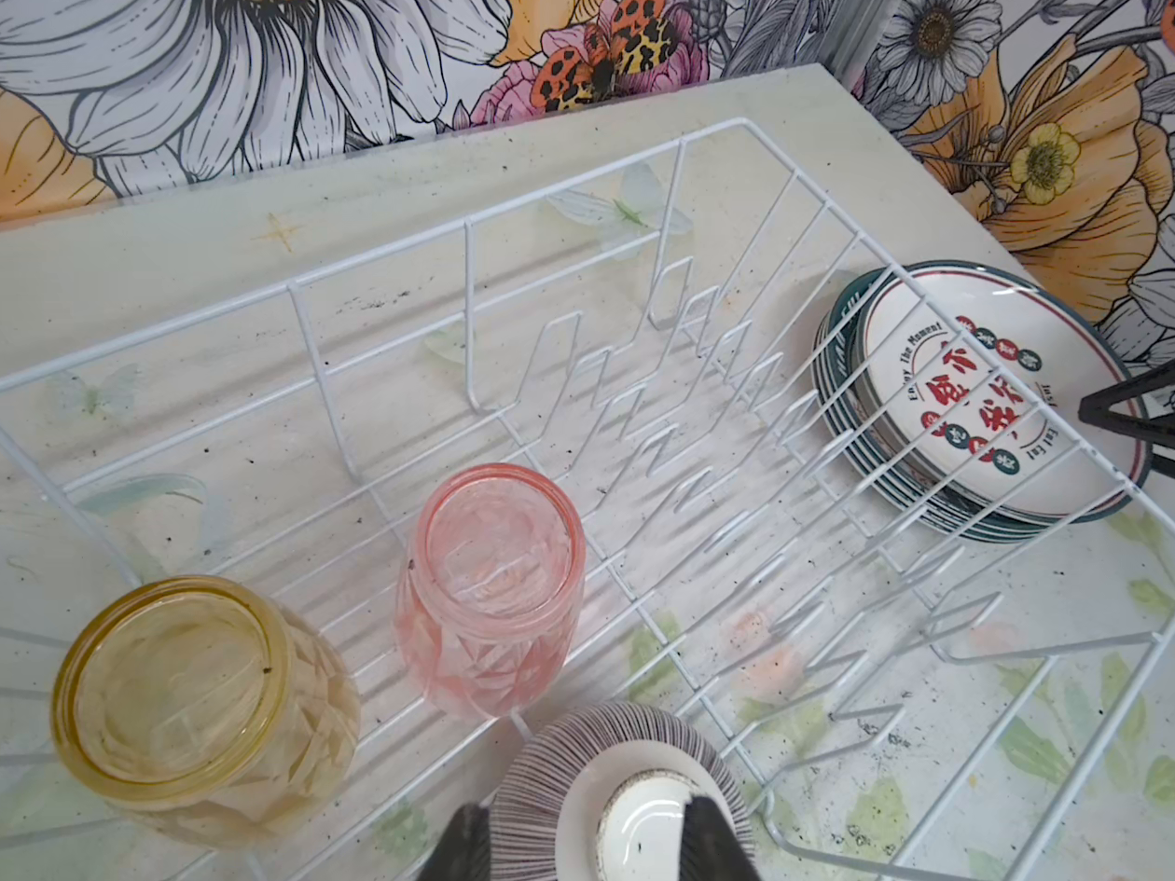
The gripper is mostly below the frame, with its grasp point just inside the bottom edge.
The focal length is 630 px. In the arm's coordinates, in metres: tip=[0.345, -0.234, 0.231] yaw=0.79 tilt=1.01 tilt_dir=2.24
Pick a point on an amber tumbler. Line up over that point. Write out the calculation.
Amber tumbler: pixel (201, 708)
Where the gripper would land: (487, 871)
Offset right in the picture ≈ -0.093 m
Offset up in the picture ≈ 0.037 m
Picture right, in the arm's axes = (cos(yaw), sin(yaw)) = (cos(0.79), sin(0.79)) = (0.704, 0.710)
Picture up, in the arm's axes = (-sin(yaw), cos(yaw)) = (-0.710, 0.704)
Move = offset right × picture right + offset up × picture up = -0.093 × (0.704, 0.710) + 0.037 × (-0.710, 0.704) = (-0.092, -0.040) m
Goal = tip + move = (0.345, -0.234) + (-0.092, -0.040) = (0.253, -0.274) m
Length of the move = √((-0.092)² + (-0.040)²) = 0.100 m
Lined up before moving (within 0.02 m)? 0.100 ≥ 0.02, so no
